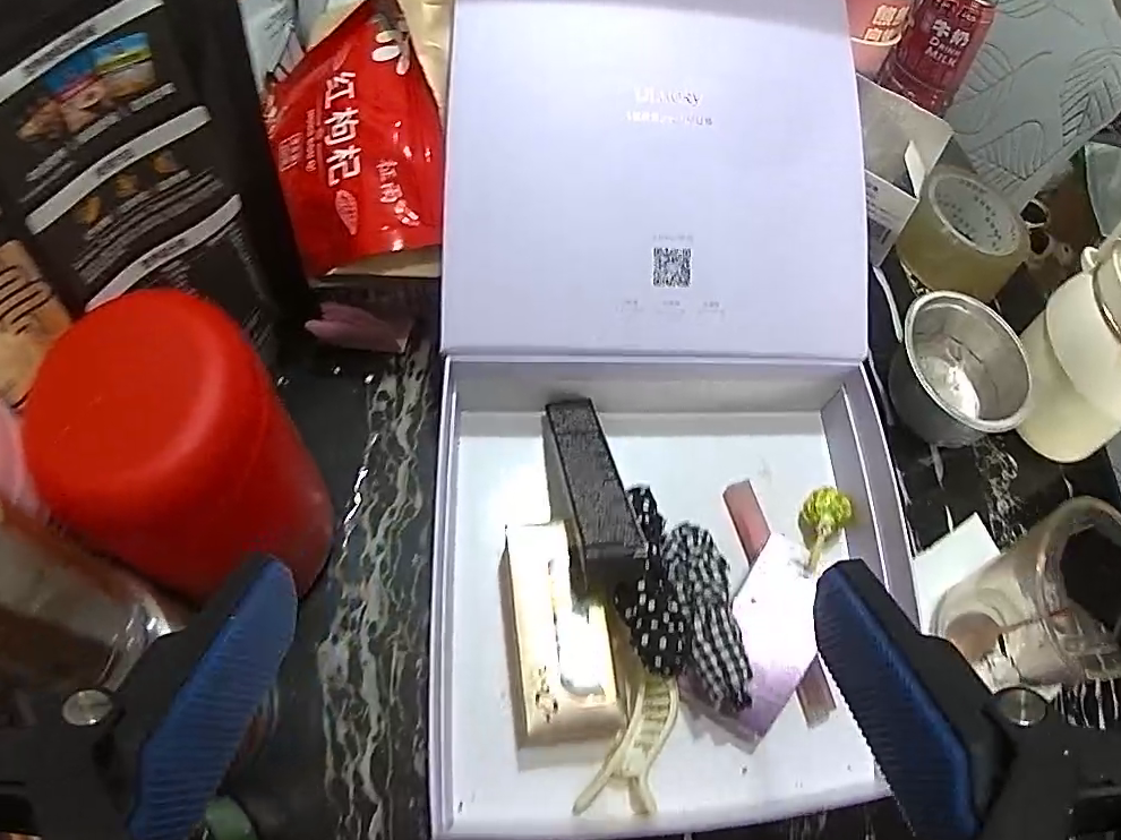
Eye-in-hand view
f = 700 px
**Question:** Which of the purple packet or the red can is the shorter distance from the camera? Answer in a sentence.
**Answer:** It's the purple packet.

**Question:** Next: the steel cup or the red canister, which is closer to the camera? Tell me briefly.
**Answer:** Should be the red canister.

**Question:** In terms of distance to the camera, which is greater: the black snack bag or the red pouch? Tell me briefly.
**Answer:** the red pouch

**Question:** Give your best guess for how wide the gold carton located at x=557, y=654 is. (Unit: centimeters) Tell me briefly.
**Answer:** Best guess: 4.3 centimetres.

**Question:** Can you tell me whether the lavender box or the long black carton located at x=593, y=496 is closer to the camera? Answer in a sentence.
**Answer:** The long black carton is nearer the lens.

